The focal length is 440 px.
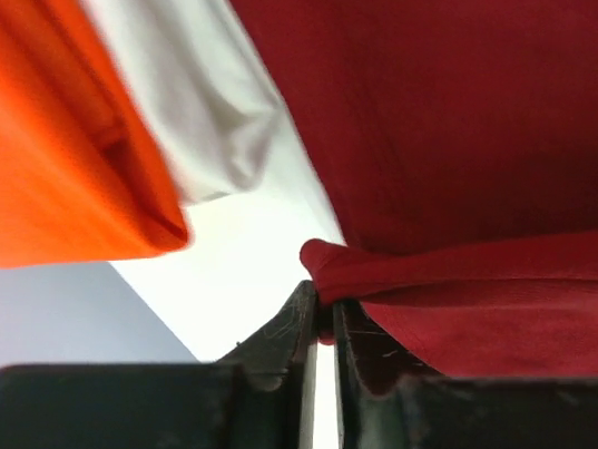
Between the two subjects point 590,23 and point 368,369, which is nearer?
point 368,369

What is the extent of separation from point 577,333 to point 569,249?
4.7 cm

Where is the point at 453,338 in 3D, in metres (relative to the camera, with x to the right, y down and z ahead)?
(0.065, 0.047, 0.177)

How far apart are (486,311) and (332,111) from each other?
0.305 ft

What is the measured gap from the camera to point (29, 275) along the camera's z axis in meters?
0.323

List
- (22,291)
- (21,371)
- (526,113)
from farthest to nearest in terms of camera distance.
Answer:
1. (22,291)
2. (526,113)
3. (21,371)

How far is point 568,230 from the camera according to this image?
0.417ft

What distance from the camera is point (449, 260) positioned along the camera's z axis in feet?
0.434

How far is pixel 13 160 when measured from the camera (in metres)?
0.151

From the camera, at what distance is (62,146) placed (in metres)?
0.132

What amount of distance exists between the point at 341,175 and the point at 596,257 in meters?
0.084

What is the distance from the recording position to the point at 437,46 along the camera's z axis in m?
0.115

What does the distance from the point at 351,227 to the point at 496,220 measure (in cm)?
5.3

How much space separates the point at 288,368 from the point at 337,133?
9.1 cm

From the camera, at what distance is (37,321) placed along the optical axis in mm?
323

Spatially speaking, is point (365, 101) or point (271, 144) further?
point (271, 144)

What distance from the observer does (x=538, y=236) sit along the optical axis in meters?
0.130

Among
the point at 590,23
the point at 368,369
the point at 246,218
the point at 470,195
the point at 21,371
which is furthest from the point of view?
the point at 246,218

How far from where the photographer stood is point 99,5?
12.4 cm

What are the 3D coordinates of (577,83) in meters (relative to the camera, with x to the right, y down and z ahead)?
(0.070, -0.036, 0.106)

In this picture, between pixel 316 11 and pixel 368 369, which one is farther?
pixel 316 11

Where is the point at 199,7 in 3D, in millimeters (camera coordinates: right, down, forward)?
(-30, -66, 135)

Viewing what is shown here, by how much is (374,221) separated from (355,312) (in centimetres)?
5.7
